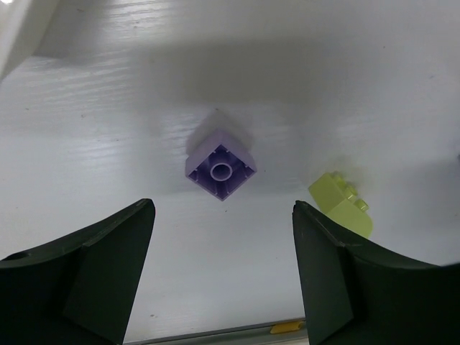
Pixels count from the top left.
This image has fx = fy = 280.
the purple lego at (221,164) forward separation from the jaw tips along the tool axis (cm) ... 3.5
